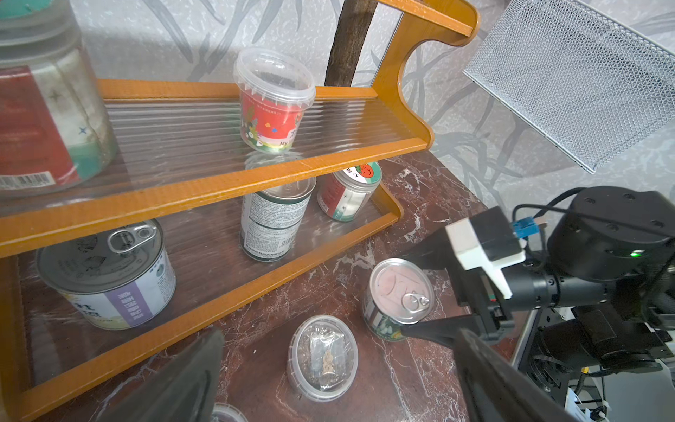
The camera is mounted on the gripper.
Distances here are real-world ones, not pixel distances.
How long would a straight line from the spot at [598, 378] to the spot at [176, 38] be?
97.7 centimeters
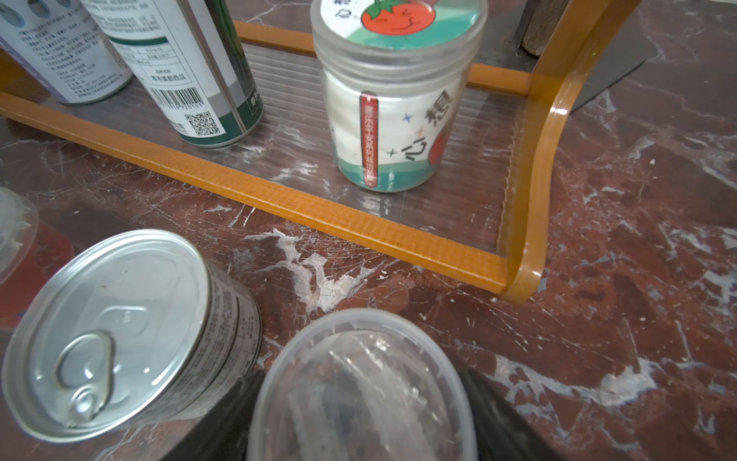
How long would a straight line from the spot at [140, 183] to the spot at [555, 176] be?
33.7 centimeters
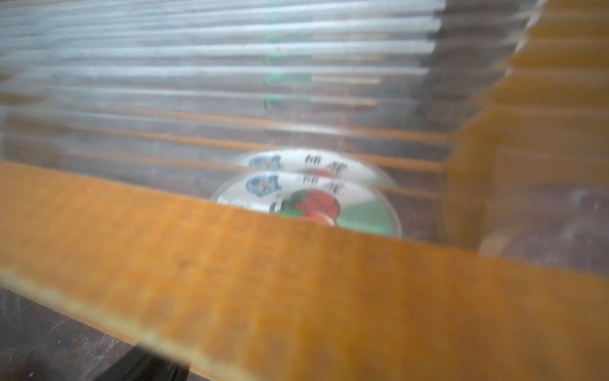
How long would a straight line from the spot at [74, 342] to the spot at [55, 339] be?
2.2 centimeters
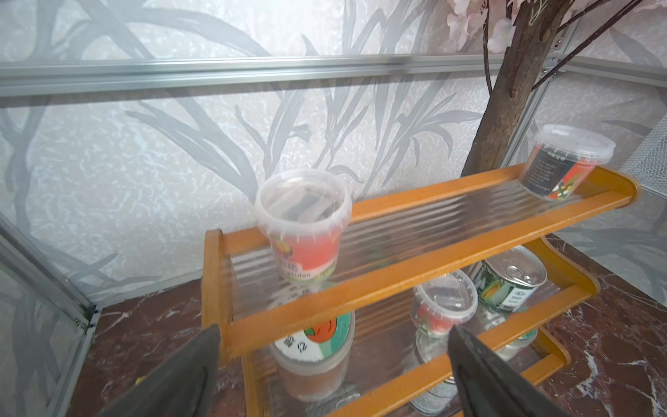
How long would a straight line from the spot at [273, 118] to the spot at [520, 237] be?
41.6 centimeters
